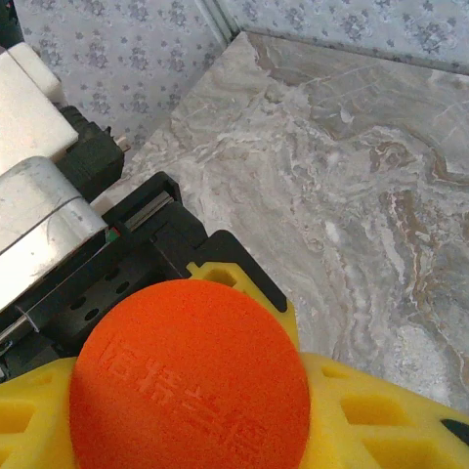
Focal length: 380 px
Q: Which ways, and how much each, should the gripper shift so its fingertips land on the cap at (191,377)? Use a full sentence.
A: The move that takes the tool tip to the cap at (191,377), in its own frame, is 0.1 cm right, 1.4 cm up and 1.3 cm back.
